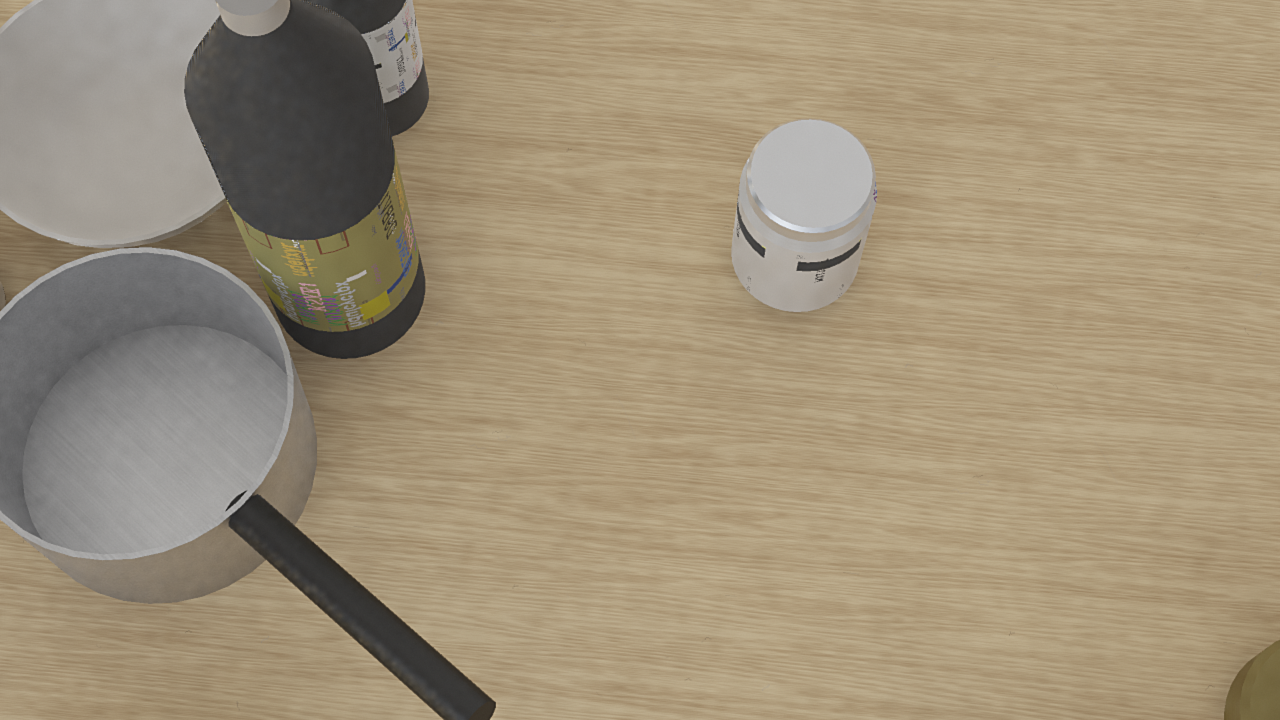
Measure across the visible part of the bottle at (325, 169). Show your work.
Physical size ≈ 8.4 cm
Edges: (224, 194), (395, 153)
Size in the image = √((395 − 224)² + (194 − 153)²) = 176 px
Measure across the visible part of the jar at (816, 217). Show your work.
Physical size ≈ 7.1 cm
Edges: (738, 198), (867, 231)
Size in the image = √((867 − 738)² + (231 − 198)²) = 133 px
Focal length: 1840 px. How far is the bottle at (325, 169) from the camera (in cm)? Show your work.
Distance = focal length × physical size / size in the image = 1840 × 8.4 / 176 = 87.8 cm
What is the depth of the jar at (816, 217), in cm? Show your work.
Distance = focal length × physical size / size in the image = 1840 × 7.1 / 133 = 98.2 cm
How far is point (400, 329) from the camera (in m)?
1.045
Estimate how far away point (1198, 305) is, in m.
1.066
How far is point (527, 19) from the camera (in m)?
1.134
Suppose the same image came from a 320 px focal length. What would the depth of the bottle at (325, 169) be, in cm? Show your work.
Distance = focal length × physical size / size in the image = 320 × 8.4 / 176 = 15.3 cm
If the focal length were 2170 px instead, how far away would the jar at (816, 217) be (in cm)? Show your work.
Distance = focal length × physical size / size in the image = 2170 × 7.1 / 133 = 115.8 cm
